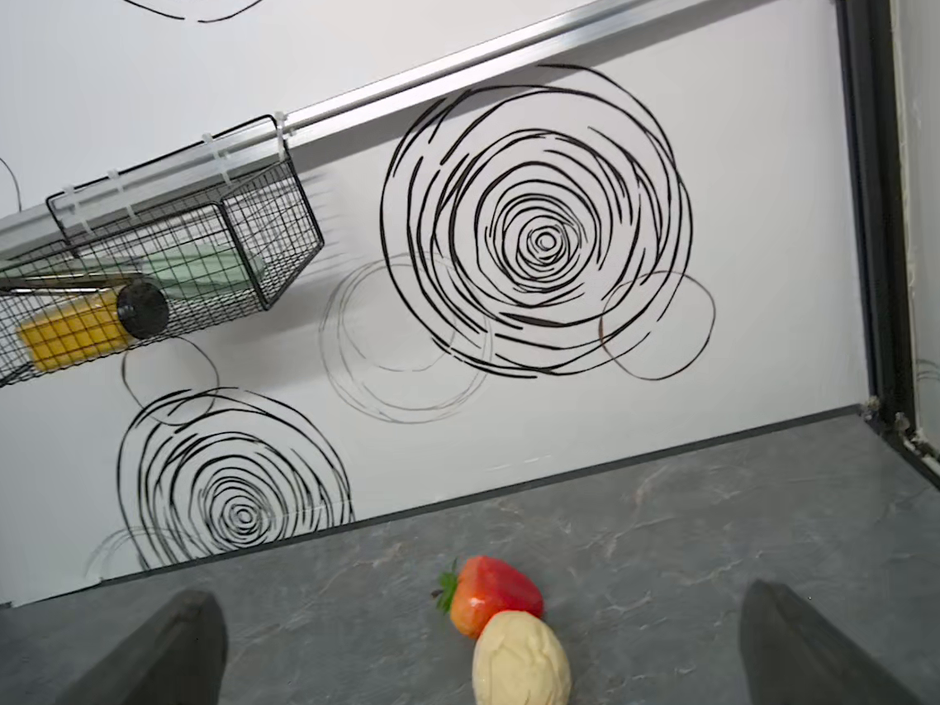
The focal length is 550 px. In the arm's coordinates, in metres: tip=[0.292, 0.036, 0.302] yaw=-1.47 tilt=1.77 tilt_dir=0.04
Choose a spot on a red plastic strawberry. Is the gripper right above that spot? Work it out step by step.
Red plastic strawberry: at (490, 590)
Where the gripper would land: below the image
Error right in the image ≈ -0.070 m
Error up in the image ≈ 0.297 m
Image right, in the arm's axes = (cos(yaw), sin(yaw)) = (cos(-1.47), sin(-1.47)) = (0.101, -0.995)
Image up, in the arm's axes = (-sin(yaw), cos(yaw)) = (0.995, 0.101)
Move = error right × image right + error up × image up = -0.070 × (0.101, -0.995) + 0.297 × (0.995, 0.101) = (0.288, 0.100) m
New position = tip + move = (0.292, 0.036) + (0.288, 0.100) = (0.580, 0.136) m
Length of the move = √(0.288² + 0.100²) = 0.305 m
Lined up (within 0.02 m)? 0.305 ≥ 0.02, so no
